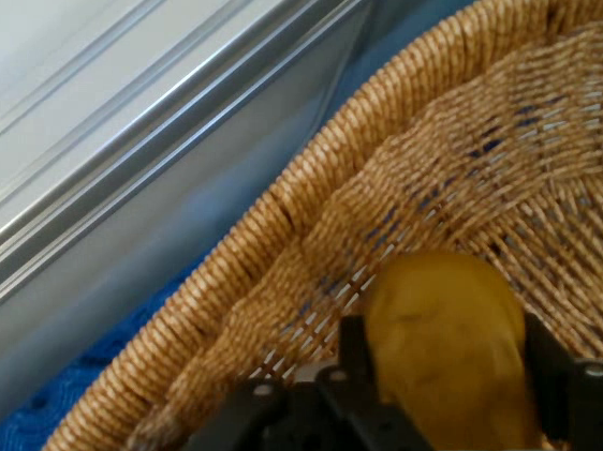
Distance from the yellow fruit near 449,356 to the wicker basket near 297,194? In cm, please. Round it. 6
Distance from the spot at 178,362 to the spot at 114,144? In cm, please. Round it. 16
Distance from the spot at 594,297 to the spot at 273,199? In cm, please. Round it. 12
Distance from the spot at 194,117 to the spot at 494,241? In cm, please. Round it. 18
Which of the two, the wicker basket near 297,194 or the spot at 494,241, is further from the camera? spot at 494,241
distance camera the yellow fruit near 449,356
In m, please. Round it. 0.16
